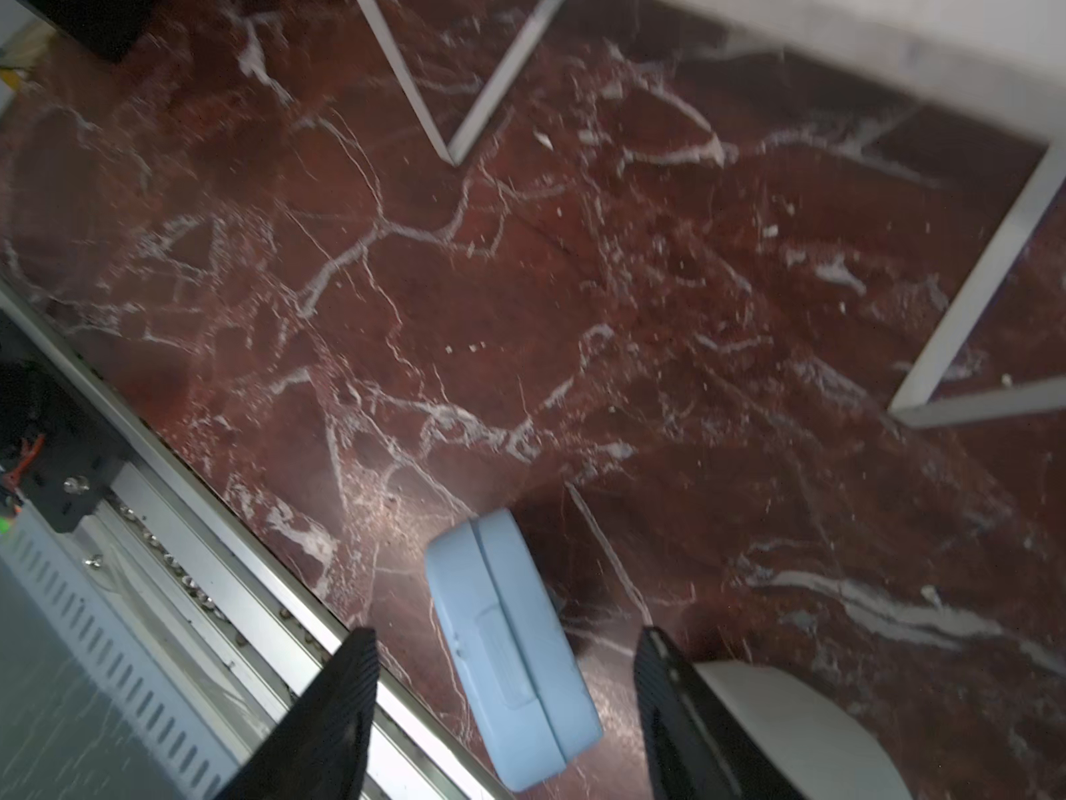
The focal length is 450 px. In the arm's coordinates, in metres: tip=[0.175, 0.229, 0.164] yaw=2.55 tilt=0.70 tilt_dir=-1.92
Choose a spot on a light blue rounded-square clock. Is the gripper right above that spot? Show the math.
Light blue rounded-square clock: pixel (512, 652)
Spot straight below the gripper: (544, 588)
Error right in the image ≈ -0.010 m
Error up in the image ≈ -0.019 m
Image right, in the arm's axes = (cos(yaw), sin(yaw)) = (cos(2.55), sin(2.55)) = (-0.830, 0.558)
Image up, in the arm's axes = (-sin(yaw), cos(yaw)) = (-0.558, -0.830)
Move = error right × image right + error up × image up = -0.010 × (-0.830, 0.558) + (-0.019) × (-0.558, -0.830) = (0.019, 0.010) m
Target = tip + move = (0.175, 0.229) + (0.019, 0.010) = (0.194, 0.239) m
Distance to move = √(0.019² + 0.010²) = 0.021 m
Lined up (within 0.02 m)? 0.021 ≥ 0.02, so no
